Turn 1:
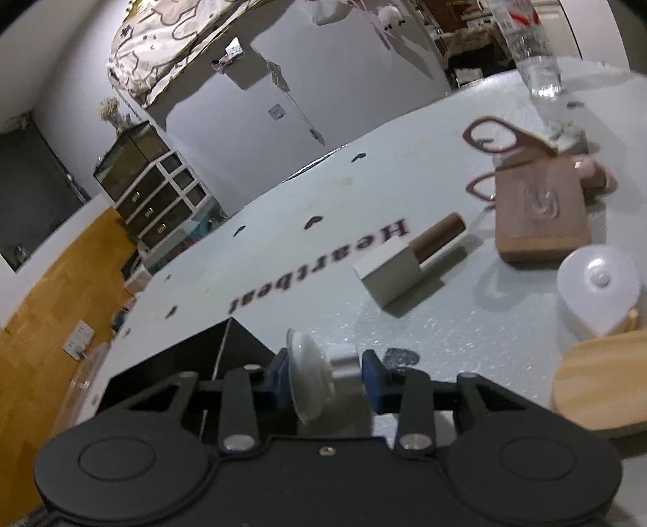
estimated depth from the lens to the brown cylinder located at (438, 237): 8 in
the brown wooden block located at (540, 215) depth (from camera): 6 in
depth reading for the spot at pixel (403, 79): 37 in
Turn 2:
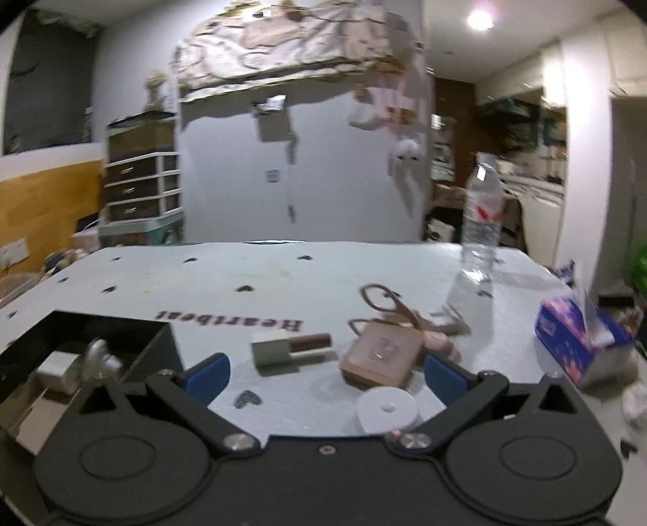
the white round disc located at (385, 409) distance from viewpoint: 9 in
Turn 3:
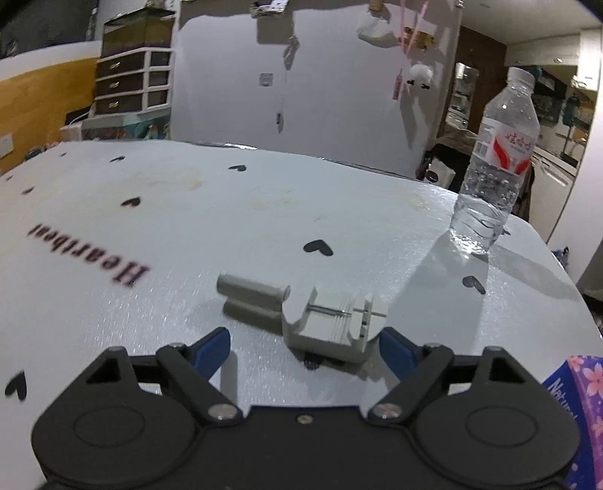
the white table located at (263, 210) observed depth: 12 in
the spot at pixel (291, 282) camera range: 8 in
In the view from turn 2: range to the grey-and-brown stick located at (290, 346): 12 in
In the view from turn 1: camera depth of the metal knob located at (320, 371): 5 in
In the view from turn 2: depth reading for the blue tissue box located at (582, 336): 9 in
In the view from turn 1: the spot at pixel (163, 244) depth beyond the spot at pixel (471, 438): 42 in
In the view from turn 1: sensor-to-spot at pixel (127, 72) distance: 33 in
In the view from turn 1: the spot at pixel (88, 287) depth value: 41 in
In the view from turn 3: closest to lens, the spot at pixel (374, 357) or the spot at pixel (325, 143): The spot at pixel (374, 357)
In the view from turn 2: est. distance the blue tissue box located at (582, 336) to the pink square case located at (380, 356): 9 in
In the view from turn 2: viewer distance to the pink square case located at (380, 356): 11 in
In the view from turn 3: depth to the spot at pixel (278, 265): 9 in
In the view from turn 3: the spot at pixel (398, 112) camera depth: 35 in
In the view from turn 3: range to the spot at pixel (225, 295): 7 in
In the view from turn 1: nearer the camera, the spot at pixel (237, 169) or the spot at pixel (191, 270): The spot at pixel (191, 270)
